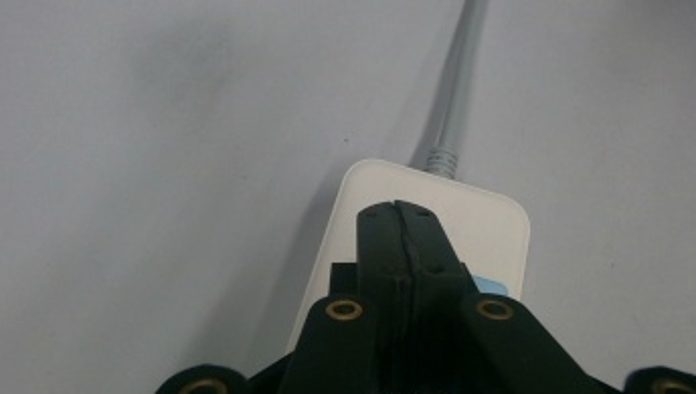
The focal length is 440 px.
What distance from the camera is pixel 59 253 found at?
0.17 m

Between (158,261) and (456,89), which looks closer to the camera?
(158,261)

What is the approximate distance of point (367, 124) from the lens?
20.1 centimetres

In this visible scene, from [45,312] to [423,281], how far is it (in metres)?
0.16

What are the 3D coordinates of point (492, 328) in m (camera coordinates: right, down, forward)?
(0.020, 0.019, 0.061)

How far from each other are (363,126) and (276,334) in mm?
98

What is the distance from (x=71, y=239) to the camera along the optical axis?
0.18m

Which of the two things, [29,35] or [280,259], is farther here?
[29,35]

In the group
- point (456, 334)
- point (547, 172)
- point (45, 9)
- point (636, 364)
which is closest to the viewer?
point (456, 334)

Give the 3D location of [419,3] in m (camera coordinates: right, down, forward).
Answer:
(0.037, -0.100, 0.228)

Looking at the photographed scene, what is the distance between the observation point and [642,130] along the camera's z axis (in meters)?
0.21

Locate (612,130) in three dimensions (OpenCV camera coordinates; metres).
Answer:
(0.124, -0.031, 0.205)

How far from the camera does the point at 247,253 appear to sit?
17.8 cm

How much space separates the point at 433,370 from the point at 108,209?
0.16m

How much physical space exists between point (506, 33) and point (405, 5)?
5.3cm

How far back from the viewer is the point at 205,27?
0.22 m

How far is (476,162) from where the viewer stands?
0.20 metres

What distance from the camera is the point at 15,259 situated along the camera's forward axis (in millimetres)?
172

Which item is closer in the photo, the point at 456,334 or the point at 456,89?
the point at 456,334

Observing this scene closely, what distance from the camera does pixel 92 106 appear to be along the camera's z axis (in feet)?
0.65

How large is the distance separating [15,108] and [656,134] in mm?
294

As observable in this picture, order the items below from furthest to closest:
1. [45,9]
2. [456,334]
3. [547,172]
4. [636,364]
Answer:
1. [45,9]
2. [547,172]
3. [636,364]
4. [456,334]

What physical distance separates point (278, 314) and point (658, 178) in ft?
0.59
